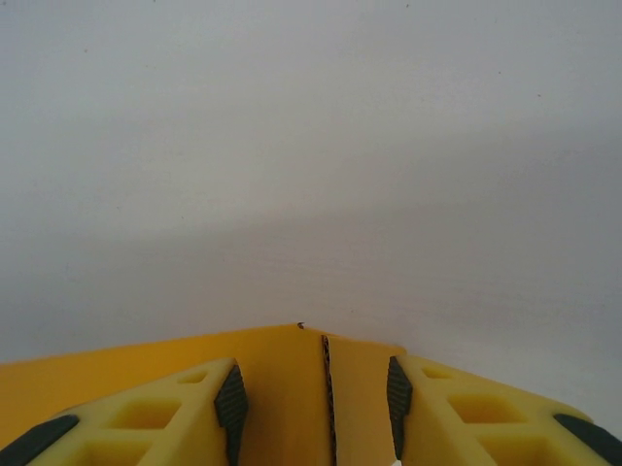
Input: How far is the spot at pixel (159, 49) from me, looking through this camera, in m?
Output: 0.310 m
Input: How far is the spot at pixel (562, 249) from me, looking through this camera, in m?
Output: 0.166 m
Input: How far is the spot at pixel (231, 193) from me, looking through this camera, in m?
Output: 0.246 m
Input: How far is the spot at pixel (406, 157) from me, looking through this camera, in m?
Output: 0.204 m
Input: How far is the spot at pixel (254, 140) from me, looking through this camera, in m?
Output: 0.249 m
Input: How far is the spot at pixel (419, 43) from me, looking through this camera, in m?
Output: 0.217 m
